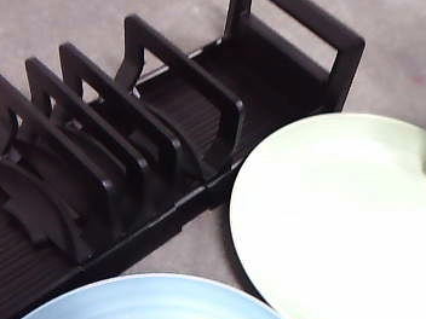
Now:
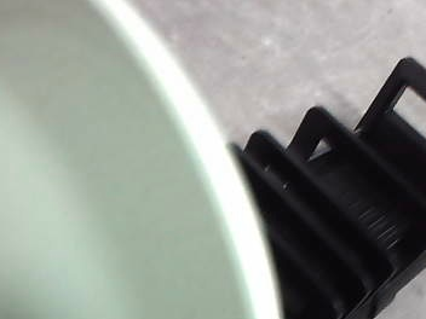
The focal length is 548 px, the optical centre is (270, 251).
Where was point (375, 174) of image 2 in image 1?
[186, 71]
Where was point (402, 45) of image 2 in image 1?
out of view
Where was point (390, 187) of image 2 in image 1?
[198, 81]
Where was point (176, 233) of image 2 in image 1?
out of view
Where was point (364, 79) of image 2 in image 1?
out of view
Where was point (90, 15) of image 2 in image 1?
out of view
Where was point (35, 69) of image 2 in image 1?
out of view
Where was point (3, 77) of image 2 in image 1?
out of view
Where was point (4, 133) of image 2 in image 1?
out of view
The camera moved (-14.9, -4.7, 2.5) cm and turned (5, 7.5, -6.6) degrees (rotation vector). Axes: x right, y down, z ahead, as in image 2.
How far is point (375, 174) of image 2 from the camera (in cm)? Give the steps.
Match in image 1: (186, 71)
Lens distortion: small
With the camera's turn undone = (186, 71) rotated by (-5, -7.5, 6.6) degrees = (133, 106)
Parallax in x = 133 - 375 = -242 px
Pixels from centre = 133 - 270 = -137 px
Depth = (focal length * move right - pixels from centre * move ahead) / parallax = (548 * (-14.9) - (-137) * 2.5) / (-242) = (-8165.2 - (-342.5)) / (-242) = -7822.7 / (-242) = 32.3 cm
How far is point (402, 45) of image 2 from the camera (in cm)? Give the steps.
Match in image 1: out of view, so can't triangulate
Depth ≈ 56.8 cm
